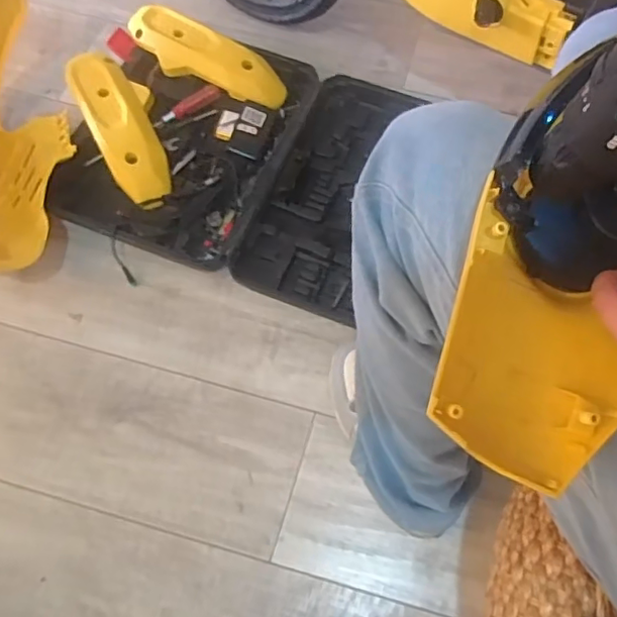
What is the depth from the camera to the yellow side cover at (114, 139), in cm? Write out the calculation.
Opposite edges: (87, 52), (162, 203)
Real size across the line of sight ≈ 27.7 cm
Size in the image = sqrt((162 - 87)^2 + (203 - 52)^2) = 169 px
Focal length ≈ 570 px
Distance = focal length * real size / size in the image = 570 * 27.7 / 169 = 93.4 cm
